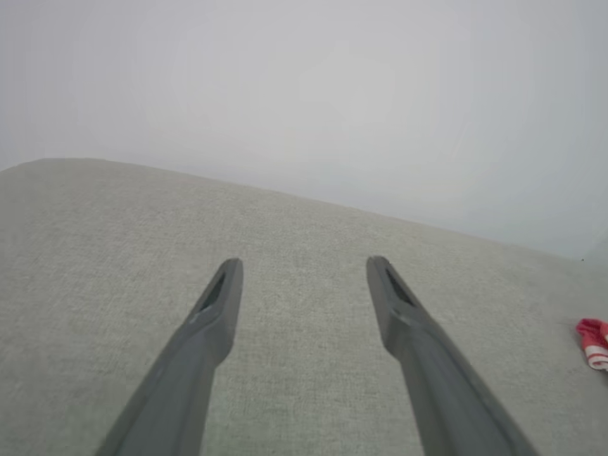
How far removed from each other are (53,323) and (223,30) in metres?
0.364

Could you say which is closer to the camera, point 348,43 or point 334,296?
point 334,296

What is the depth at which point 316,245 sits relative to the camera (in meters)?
0.279

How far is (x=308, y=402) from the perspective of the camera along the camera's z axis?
0.173 metres

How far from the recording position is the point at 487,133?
0.477 m

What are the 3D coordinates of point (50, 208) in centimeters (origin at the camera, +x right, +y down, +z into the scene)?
(-21.5, -1.7, 25.7)

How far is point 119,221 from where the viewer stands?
26.4 cm

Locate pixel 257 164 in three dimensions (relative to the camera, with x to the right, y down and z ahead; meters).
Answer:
(-0.073, -0.100, 0.480)

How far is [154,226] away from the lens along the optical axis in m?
0.267

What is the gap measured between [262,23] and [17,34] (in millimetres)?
312

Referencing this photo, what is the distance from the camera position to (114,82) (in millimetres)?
403

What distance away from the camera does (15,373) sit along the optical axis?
15.5 centimetres

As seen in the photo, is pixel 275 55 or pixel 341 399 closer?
pixel 341 399

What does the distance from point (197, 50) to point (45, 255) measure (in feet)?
0.999

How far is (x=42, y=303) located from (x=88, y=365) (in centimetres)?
5.7

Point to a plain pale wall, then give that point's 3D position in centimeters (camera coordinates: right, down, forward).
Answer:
(308, 95), at (0.6, -18.5, 42.7)

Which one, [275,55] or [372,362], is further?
[275,55]

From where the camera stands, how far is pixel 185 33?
14.74 inches
